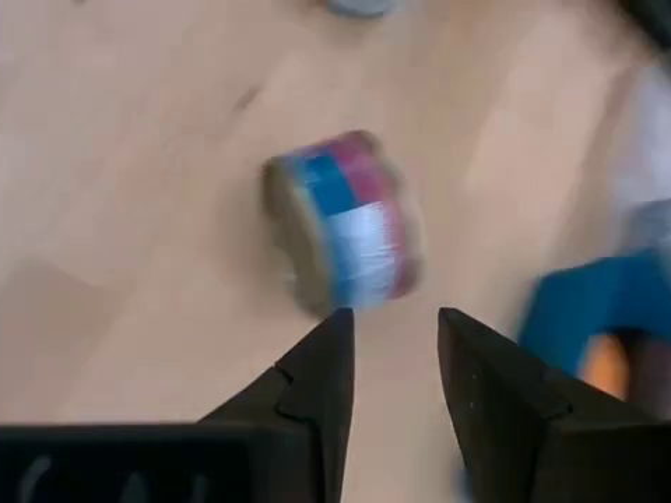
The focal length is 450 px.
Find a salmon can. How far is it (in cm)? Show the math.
Location: (343, 221)
Opposite edges: (318, 144), (372, 307)
Size in the image = √((372 - 318)² + (307 - 144)²) = 172 px
Real size ≈ 7.5 cm
Depth = focal length × real size / size in the image = 450 × 7.5 / 172 = 19.6 cm
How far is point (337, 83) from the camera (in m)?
0.276
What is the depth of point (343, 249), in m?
0.185
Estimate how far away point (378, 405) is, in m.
0.268
